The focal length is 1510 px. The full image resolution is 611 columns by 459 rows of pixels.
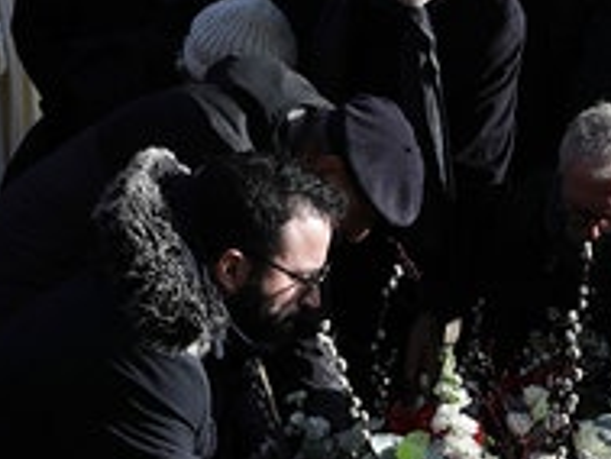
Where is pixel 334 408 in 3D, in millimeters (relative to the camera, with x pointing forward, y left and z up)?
(2874, -56, -339)

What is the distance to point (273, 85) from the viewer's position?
290 centimetres

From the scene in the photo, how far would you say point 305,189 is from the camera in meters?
2.38

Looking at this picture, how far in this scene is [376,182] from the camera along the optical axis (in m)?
2.80

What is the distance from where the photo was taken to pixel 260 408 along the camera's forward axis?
271cm

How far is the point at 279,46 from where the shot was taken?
10.8ft

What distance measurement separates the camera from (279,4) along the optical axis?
3.65 m

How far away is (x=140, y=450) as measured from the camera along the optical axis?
230cm

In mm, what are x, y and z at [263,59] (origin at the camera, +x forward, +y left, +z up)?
(3003, 77, 330)

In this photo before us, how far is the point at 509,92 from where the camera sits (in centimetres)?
367

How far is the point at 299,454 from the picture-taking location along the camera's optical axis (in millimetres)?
2686
